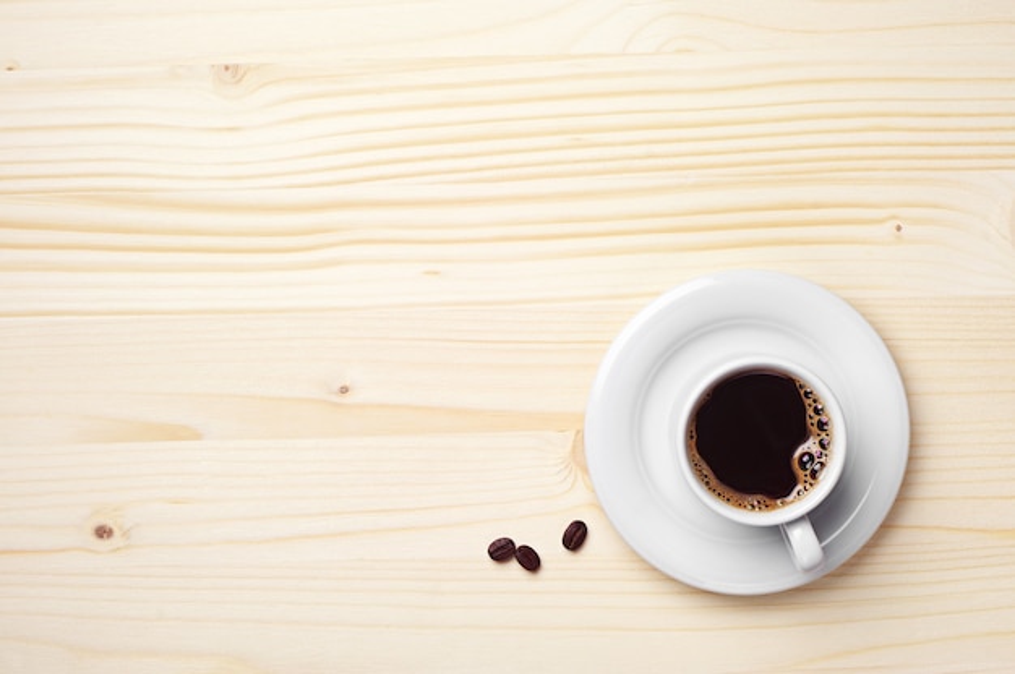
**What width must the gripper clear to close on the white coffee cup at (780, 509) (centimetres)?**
6.6 cm

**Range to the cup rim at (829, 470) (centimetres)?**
62.8 cm

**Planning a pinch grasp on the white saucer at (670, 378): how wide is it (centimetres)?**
13.8 cm

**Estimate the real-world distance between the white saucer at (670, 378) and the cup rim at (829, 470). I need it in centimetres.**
8.0 cm

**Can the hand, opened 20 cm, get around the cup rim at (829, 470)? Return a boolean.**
true

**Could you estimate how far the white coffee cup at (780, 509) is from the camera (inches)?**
24.8 in

